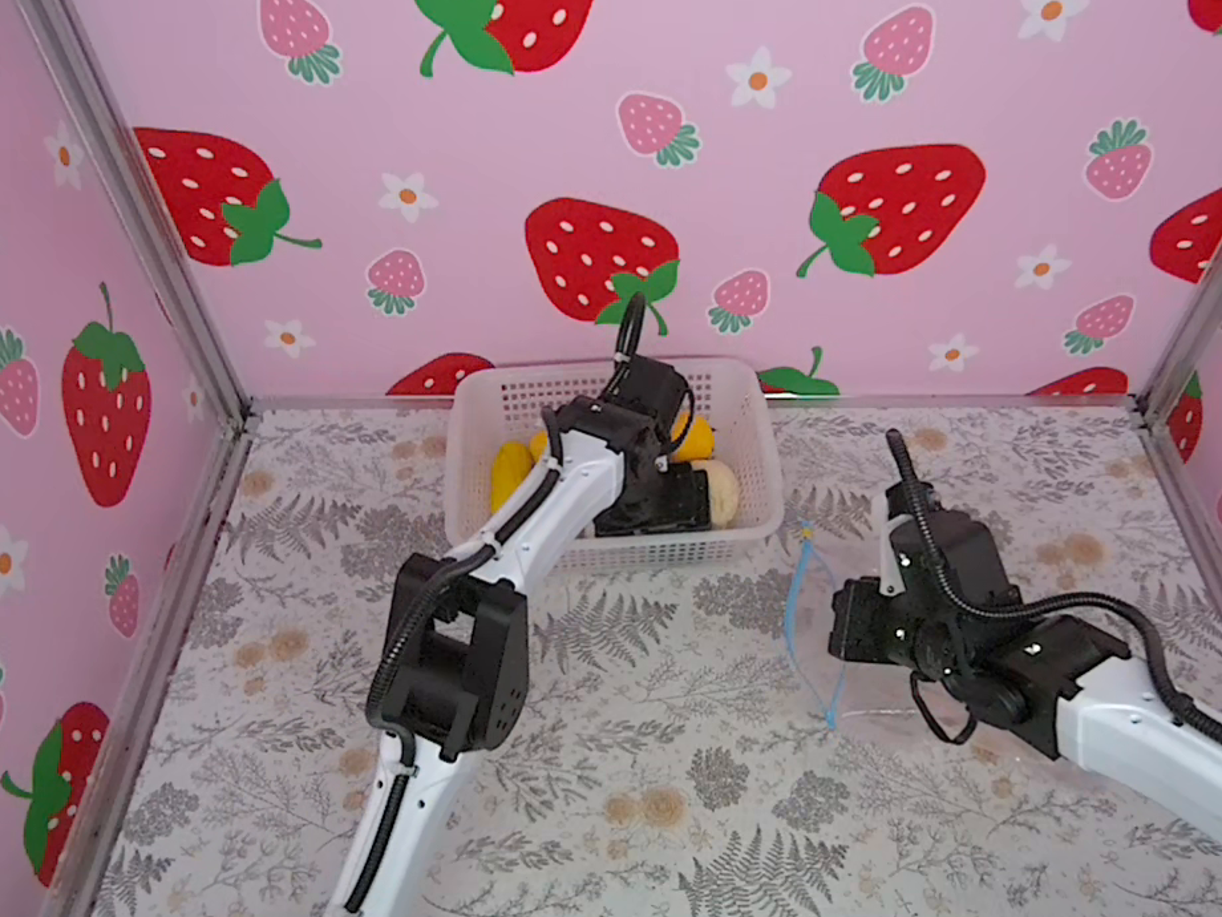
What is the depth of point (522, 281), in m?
1.138
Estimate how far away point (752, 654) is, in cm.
101.7
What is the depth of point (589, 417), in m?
0.810
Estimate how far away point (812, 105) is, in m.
0.984
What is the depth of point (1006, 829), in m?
0.893
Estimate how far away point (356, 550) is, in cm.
109.9
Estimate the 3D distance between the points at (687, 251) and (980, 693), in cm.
66.5
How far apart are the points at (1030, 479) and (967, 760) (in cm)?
39.1
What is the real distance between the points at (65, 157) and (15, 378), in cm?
23.5
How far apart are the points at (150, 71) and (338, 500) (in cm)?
48.1
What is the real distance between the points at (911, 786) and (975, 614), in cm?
34.2
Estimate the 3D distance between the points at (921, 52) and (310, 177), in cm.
64.0
